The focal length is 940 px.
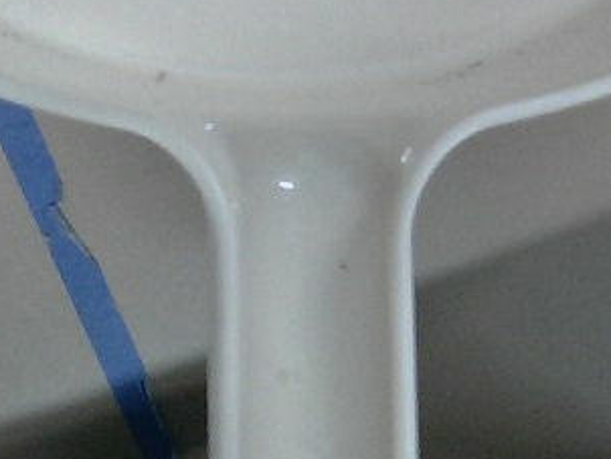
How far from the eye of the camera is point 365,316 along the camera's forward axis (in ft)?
0.486

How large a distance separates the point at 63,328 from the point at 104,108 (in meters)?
0.076

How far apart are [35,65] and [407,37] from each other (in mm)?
79

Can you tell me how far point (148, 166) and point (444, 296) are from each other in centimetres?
7.9

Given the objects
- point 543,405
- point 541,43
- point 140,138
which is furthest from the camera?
point 543,405

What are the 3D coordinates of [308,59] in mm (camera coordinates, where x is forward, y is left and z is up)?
(207, 0, 36)

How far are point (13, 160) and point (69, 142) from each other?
1.4cm

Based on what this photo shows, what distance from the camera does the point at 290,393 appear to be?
0.146 metres

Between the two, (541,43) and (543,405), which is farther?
(543,405)

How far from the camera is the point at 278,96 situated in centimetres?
19.7

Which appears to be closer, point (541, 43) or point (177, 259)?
point (541, 43)

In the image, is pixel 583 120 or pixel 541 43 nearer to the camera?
pixel 541 43

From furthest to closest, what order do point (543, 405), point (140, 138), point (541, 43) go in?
point (543, 405) → point (140, 138) → point (541, 43)

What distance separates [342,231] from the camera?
15.1cm

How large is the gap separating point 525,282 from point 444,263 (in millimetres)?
21

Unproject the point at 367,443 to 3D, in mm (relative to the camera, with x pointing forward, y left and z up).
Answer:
(144, -10, -33)

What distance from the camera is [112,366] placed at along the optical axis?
0.231m

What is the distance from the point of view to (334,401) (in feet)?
0.477

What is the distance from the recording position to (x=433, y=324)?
0.237m

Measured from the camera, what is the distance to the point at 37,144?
219 millimetres

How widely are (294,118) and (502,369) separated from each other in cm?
10.9

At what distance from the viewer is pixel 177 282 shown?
0.751 feet

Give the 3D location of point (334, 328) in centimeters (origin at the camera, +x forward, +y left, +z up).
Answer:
(14.8, -0.5, -1.6)
